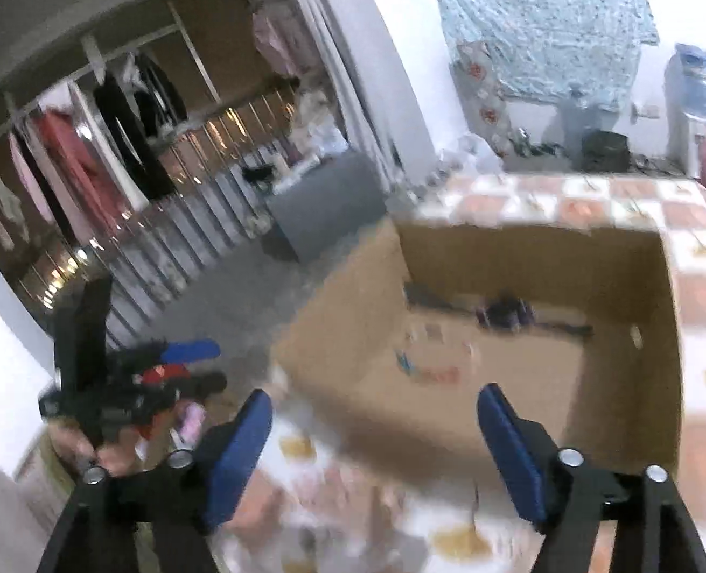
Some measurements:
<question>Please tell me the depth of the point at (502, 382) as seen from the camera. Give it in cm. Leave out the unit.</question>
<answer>28.4</answer>
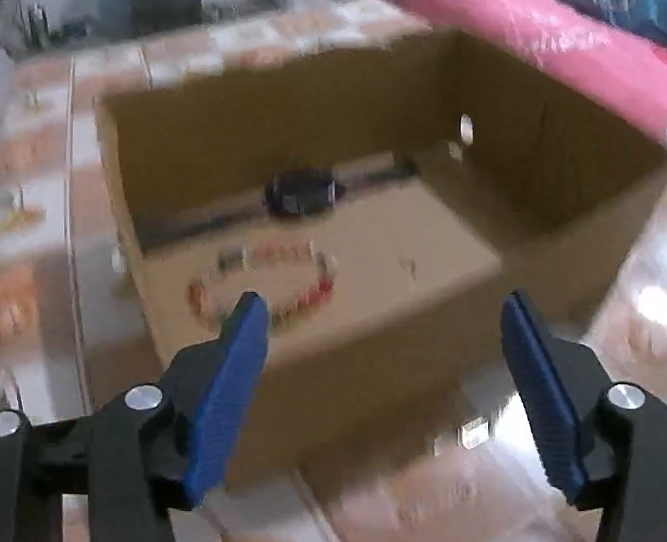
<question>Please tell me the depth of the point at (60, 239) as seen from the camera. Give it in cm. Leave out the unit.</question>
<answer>33.9</answer>
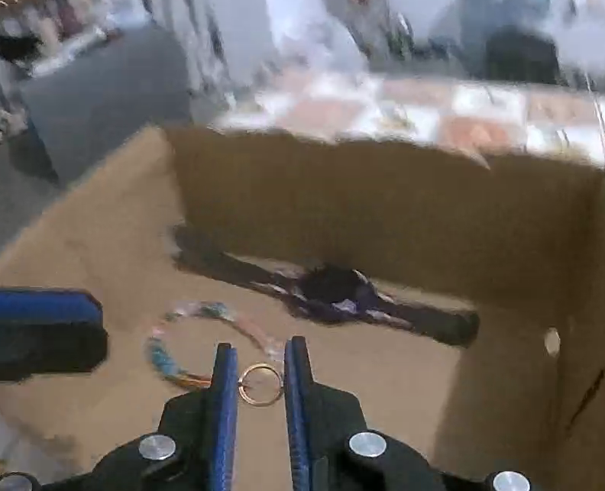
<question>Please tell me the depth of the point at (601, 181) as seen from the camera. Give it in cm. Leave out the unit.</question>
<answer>20.5</answer>
